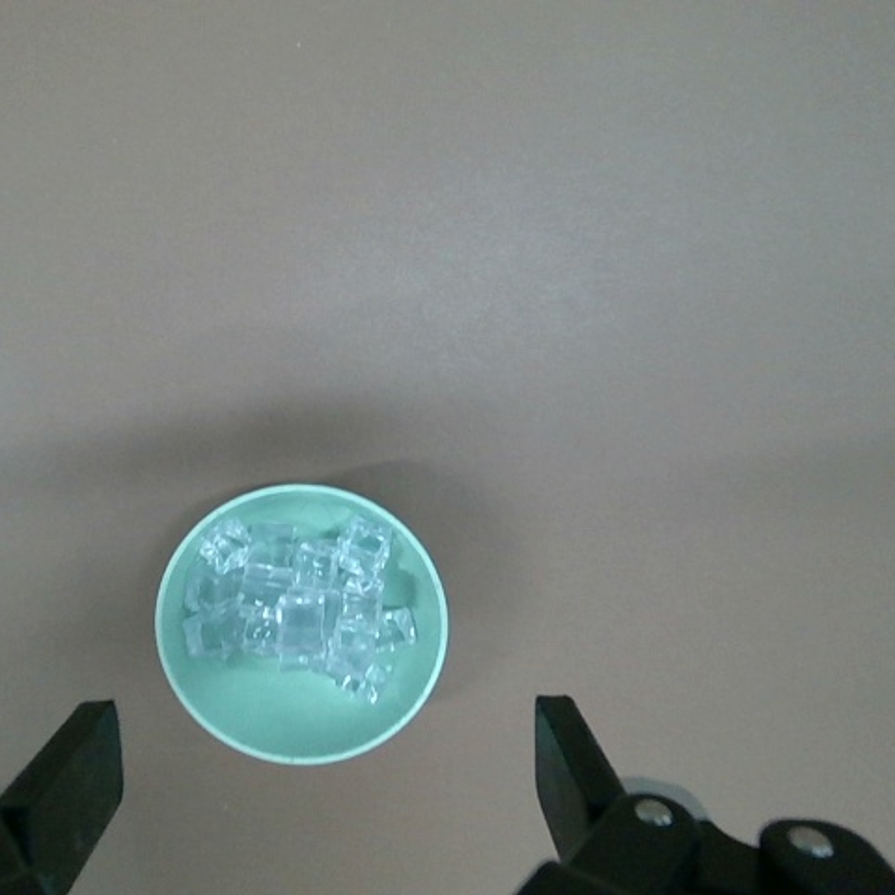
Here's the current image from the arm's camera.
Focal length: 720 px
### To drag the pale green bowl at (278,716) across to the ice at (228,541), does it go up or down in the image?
up

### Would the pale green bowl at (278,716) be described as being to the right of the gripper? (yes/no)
no

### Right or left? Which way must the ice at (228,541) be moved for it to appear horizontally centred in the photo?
right

